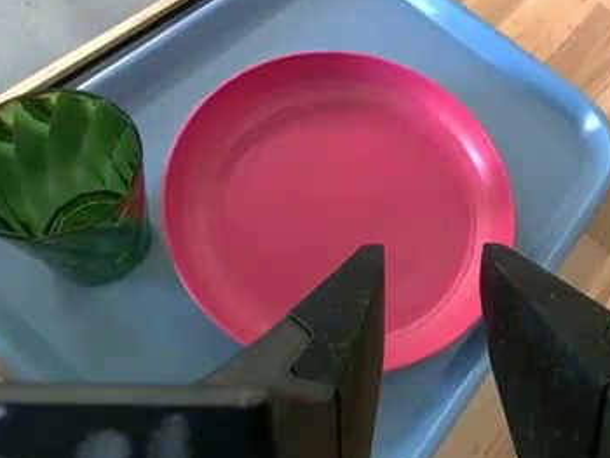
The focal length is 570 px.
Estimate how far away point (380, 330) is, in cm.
8.9
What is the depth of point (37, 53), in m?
1.400
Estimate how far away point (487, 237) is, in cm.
42.4
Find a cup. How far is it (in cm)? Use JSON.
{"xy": [47, 157], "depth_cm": 32.8}
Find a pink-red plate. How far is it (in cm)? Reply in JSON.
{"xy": [335, 157], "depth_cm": 44.6}
